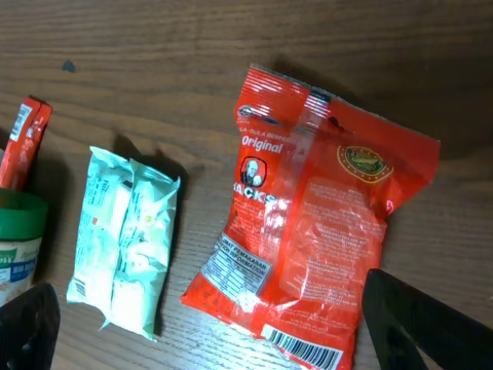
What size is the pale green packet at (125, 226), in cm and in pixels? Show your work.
Physical size ≈ 11.7 cm
Opposite edges: (110, 321), (137, 162)
Apparent size = √((137 − 110)² + (321 − 162)²) = 161 px
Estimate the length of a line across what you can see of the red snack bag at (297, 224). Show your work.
Physical size ≈ 14.3 cm
Opposite edges: (250, 334), (350, 104)
Apparent size = √((350 − 250)² + (334 − 104)²) = 251 px
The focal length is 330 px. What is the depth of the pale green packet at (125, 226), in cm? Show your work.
Depth = focal length × physical size ÷ apparent size = 330 × 11.7 ÷ 161 = 24.0 cm
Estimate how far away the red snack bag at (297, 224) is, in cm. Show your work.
Depth = focal length × physical size ÷ apparent size = 330 × 14.3 ÷ 251 = 18.8 cm
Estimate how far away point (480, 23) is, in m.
0.178
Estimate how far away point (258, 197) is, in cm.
18.5
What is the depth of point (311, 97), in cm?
19.1
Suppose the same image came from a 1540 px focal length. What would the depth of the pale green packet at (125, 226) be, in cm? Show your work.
Depth = focal length × physical size ÷ apparent size = 1540 × 11.7 ÷ 161 = 111.9 cm
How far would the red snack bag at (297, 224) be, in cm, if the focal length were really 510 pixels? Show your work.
Depth = focal length × physical size ÷ apparent size = 510 × 14.3 ÷ 251 = 29.1 cm
